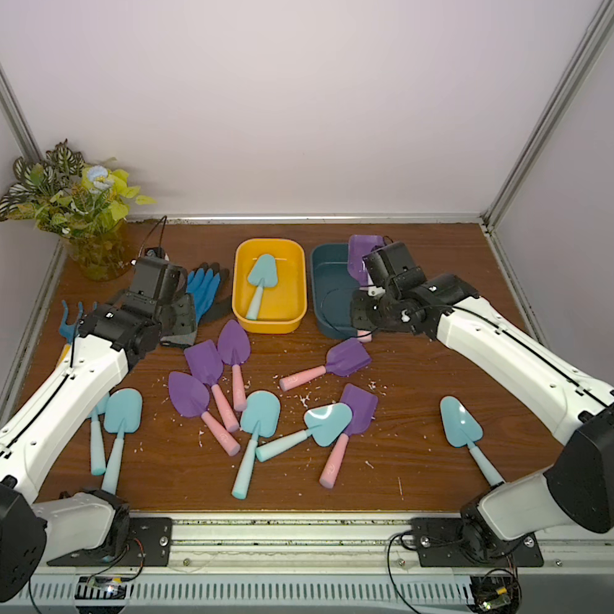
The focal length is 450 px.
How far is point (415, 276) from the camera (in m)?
0.643
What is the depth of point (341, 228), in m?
1.225
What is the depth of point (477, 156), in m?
1.094
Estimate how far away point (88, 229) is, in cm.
105.8
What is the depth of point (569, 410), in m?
0.439
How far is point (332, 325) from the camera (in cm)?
94.7
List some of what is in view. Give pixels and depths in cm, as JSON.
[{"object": "teal shovel", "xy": [260, 413], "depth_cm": 88.4}, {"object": "aluminium front rail frame", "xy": [239, 575], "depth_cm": 72.9}, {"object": "teal shovel lying sideways", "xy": [324, 423], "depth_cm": 87.5}, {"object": "artificial plant in glass vase", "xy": [83, 201], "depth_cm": 99.6}, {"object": "teal shovel", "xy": [462, 429], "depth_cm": 85.7}]
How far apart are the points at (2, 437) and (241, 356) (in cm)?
57.0
